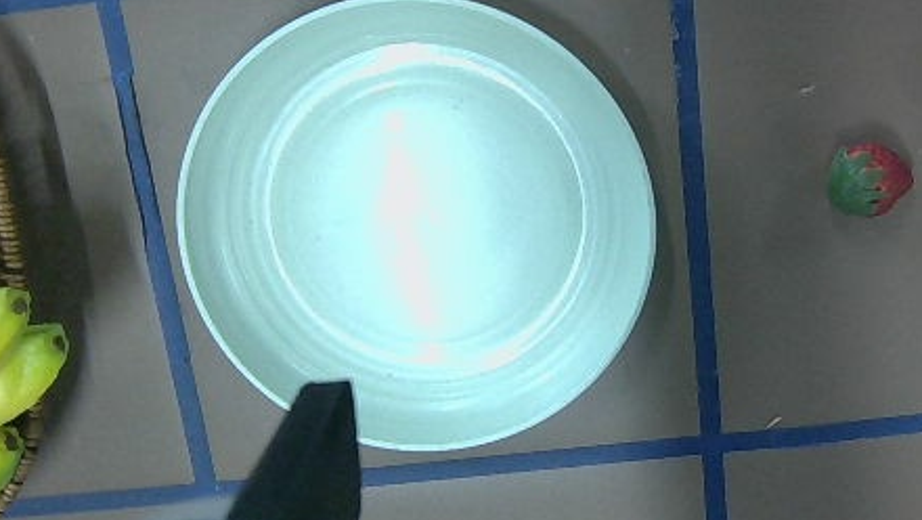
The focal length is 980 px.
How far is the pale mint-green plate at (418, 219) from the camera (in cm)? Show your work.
Actual size ≈ 19.7 cm
Edges: (197, 122), (636, 316)
Size in pixels = √((636 − 197)² + (316 − 122)²) = 480 px
Distance = focal length × actual size / size in pixels = 980 × 19.7 / 480 = 40.2 cm
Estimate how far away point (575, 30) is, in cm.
41.2
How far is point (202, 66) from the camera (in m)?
0.414
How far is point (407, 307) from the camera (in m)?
0.433
